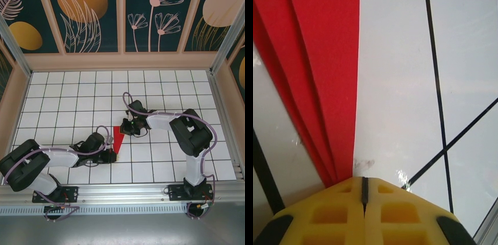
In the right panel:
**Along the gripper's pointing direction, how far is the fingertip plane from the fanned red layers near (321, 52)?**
0.6 cm.

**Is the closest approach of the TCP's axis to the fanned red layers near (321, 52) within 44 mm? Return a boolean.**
False

